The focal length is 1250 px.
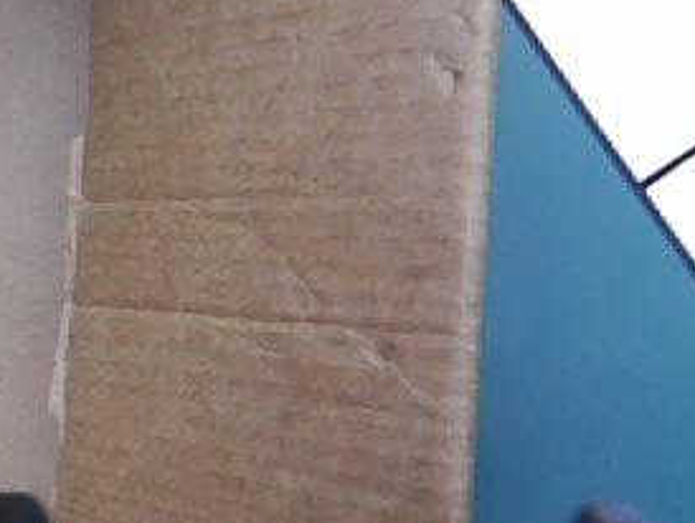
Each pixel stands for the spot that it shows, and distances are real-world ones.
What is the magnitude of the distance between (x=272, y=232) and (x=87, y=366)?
0.06 m

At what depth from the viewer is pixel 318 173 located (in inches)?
7.85

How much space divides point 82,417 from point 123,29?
74 millimetres

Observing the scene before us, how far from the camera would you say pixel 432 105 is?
0.18 metres

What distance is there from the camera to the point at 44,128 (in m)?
0.29

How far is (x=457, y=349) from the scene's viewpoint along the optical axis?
7.12 inches

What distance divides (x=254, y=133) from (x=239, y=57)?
0.01 meters

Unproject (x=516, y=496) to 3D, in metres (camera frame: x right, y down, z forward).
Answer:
(0.039, 0.055, 0.296)

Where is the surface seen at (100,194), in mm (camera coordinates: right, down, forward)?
(-47, -13, 238)

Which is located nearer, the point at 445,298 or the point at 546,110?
the point at 445,298

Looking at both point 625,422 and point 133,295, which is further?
point 625,422

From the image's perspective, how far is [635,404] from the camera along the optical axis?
0.978ft

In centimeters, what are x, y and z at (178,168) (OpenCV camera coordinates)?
(-3.0, -1.7, 22.3)

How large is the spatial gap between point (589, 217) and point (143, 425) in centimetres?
12.7

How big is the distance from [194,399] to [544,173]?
0.12 m

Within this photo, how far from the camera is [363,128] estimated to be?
0.634 feet

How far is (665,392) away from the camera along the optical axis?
11.76 inches

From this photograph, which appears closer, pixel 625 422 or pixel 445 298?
pixel 445 298

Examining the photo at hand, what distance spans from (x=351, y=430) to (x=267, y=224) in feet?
0.12

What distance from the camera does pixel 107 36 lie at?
239 mm

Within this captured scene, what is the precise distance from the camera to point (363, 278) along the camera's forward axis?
0.19 meters
